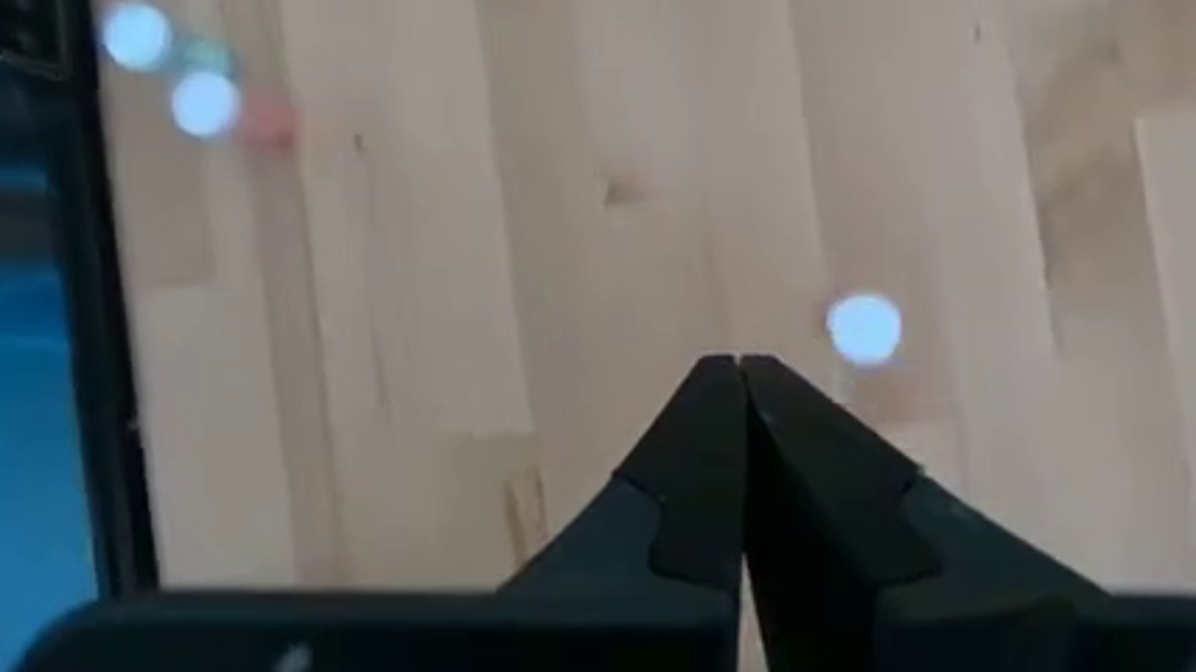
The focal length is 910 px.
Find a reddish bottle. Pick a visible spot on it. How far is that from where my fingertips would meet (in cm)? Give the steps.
Where the fingertips would meet: pixel (740, 383), depth ~ 10.9 cm
Reddish bottle: pixel (866, 326), depth ~ 34.1 cm
Forward = object depth - fingertip depth = 34.1 - 10.9 = 23.2 cm
Right of the fingertips ~ 7.0 cm
Down from the fingertips ~ 1.8 cm
Distance = sqrt(forward**2 + right**2 + down**2) = sqrt(23.2**2 + 7.0**2 + 1.8**2) = 24.3 cm
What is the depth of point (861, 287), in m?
0.400
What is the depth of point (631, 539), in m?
0.062
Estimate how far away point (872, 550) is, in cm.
6.1
